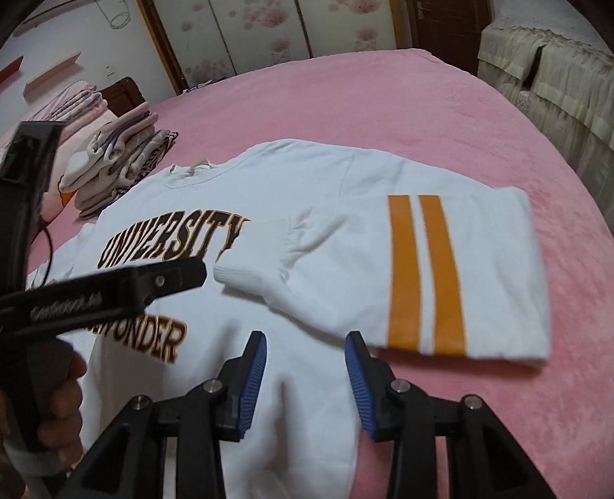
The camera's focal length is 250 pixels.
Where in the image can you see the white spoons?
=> can't see any white spoons
